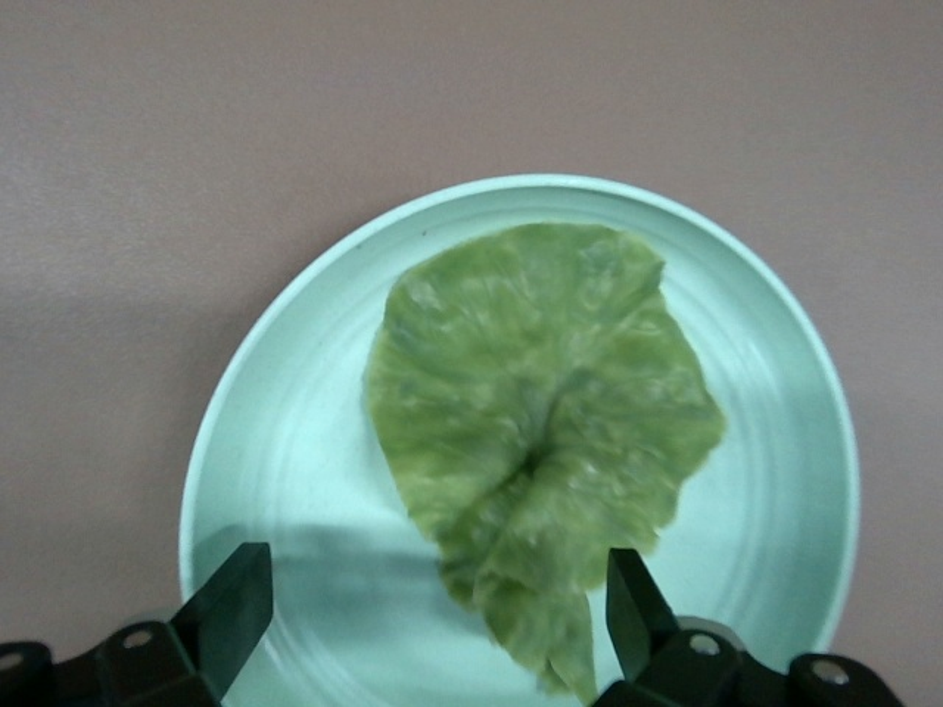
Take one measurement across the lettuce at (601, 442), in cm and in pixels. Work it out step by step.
Physical span ≈ 10.4 cm
Edge pixels: (411, 518), (712, 398)
Span in the image = √((712 - 411)² + (518 - 398)²) = 324 px
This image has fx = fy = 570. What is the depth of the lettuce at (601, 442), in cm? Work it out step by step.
Depth = focal length × physical span / span in the image = 570 × 10.4 / 324 = 18.3 cm
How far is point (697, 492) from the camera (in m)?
0.195
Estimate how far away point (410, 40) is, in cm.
17.3
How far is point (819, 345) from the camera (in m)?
0.177
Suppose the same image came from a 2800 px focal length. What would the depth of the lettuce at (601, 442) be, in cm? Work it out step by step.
Depth = focal length × physical span / span in the image = 2800 × 10.4 / 324 = 89.9 cm
